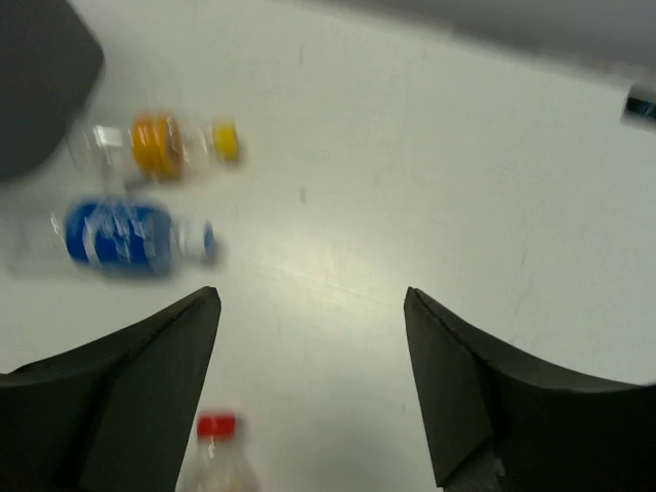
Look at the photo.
### Poking the bottle at pixel column 121, row 236 so it moves away from the image's vertical centre line: right or left side?
Options: right | left
right

### I want a half-size crop that includes the bottle at pixel column 121, row 236. Which half do I discard, right or left?
Options: right | left
right

